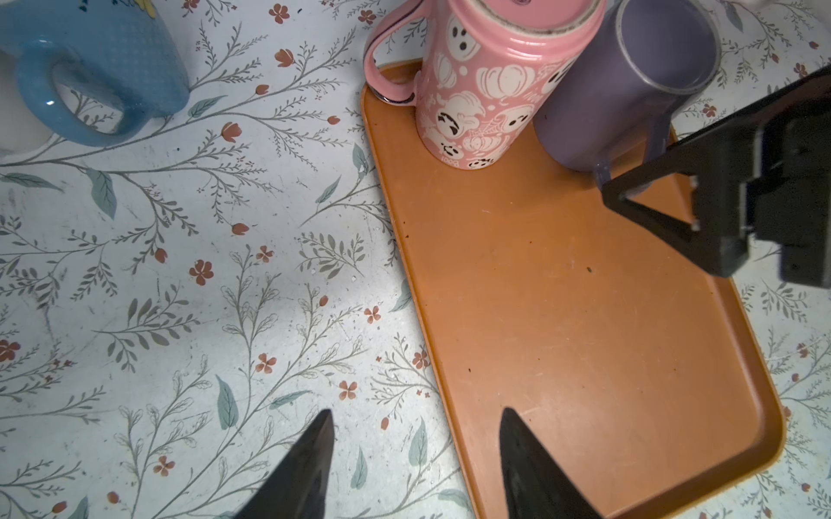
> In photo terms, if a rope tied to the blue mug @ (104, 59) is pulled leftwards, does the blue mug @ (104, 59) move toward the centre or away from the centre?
away from the centre
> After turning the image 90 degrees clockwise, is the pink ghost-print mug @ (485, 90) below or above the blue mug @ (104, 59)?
below
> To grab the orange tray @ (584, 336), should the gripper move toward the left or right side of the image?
right
